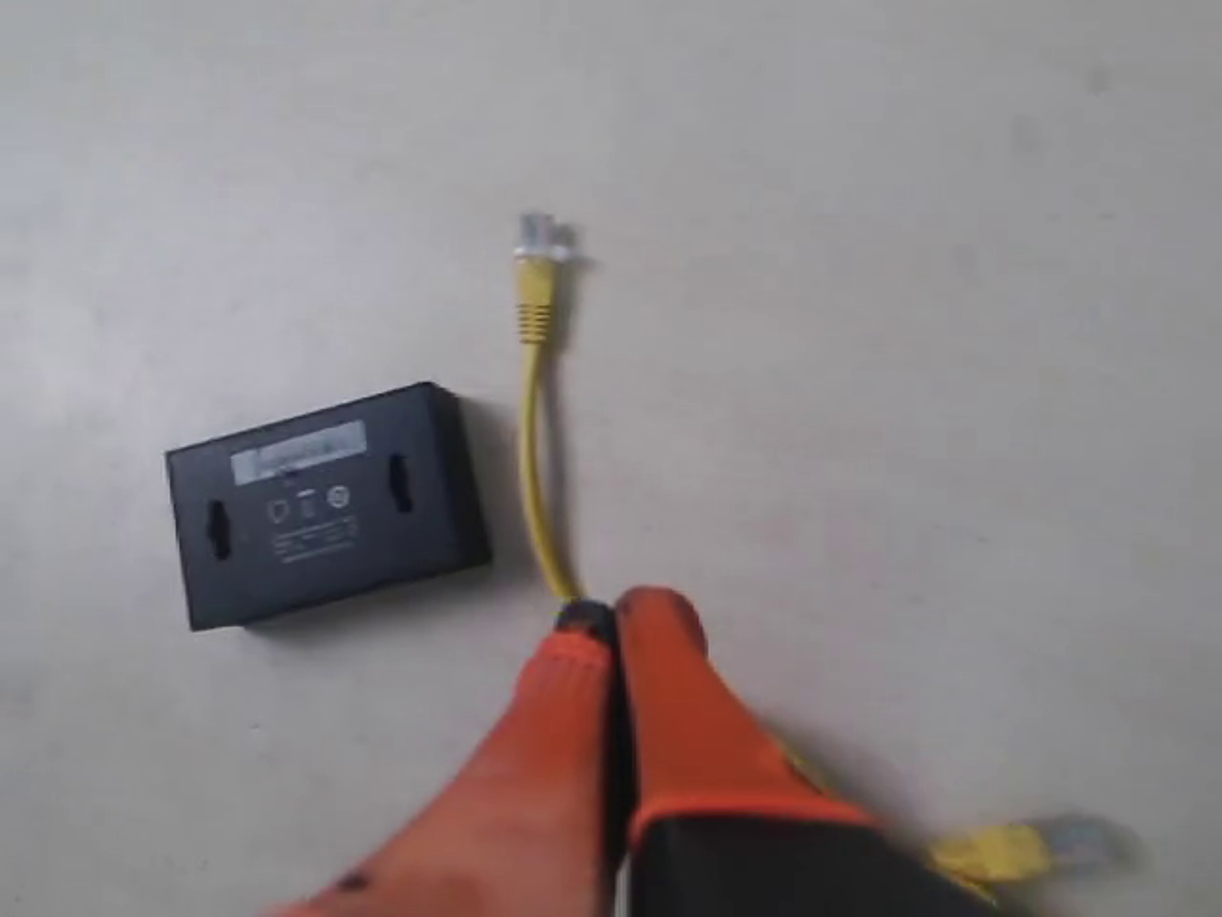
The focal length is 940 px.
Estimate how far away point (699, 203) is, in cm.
28.4
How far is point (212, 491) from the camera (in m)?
0.270
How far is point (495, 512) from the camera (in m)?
0.278
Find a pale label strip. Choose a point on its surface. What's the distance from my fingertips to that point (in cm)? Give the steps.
Where the fingertips would meet: pixel (620, 684), depth ≈ 12.0 cm
Pale label strip: pixel (298, 449), depth ≈ 26.8 cm
Forward = object depth - fingertip depth = 26.8 - 12.0 = 14.8 cm
Right of the fingertips ≈ -8.9 cm
Down from the fingertips ≈ -2.5 cm
Total distance = √(forward² + right² + down²) = √(14.8² + (-8.9)² + (-2.5)²) = 17.4 cm
